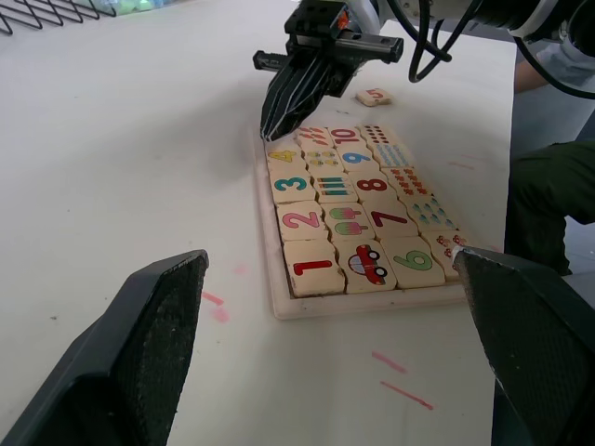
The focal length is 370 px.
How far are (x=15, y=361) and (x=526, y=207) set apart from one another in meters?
1.096

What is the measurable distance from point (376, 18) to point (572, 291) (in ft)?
0.803

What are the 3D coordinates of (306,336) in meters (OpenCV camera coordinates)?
(0.004, 0.052, 0.167)

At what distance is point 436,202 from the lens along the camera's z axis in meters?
0.248

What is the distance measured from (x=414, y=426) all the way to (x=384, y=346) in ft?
0.114

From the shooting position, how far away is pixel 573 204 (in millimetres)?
899

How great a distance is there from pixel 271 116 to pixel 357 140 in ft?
0.304

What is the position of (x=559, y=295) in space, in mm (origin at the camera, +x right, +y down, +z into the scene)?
(49, 14, 68)

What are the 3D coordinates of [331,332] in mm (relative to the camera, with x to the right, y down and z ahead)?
(16, 51, 170)

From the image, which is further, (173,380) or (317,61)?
(317,61)

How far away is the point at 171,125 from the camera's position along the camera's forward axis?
308mm

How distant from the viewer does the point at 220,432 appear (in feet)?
0.439

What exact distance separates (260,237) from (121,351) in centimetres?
15.7

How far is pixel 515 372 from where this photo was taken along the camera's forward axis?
75 mm

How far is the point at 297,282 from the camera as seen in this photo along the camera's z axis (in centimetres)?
18.3

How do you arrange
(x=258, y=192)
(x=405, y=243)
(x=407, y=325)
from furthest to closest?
(x=258, y=192) > (x=405, y=243) > (x=407, y=325)

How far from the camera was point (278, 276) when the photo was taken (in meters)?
0.189

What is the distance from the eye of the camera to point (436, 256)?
206mm

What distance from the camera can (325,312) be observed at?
0.578 ft

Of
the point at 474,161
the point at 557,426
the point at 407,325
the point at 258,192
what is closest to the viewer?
the point at 557,426

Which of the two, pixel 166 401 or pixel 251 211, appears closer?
pixel 166 401

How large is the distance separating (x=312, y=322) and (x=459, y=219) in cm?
12.9
